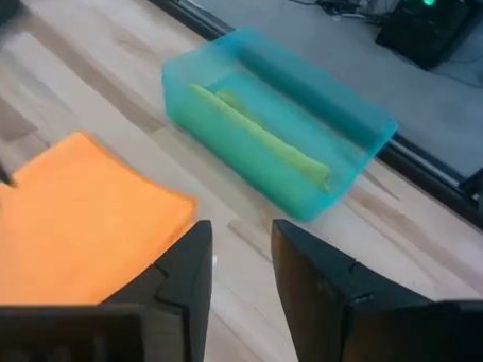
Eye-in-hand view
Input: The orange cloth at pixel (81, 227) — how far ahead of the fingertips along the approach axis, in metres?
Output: 0.20 metres
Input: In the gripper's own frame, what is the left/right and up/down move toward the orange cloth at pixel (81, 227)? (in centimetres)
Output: Left by 14 centimetres, down by 11 centimetres
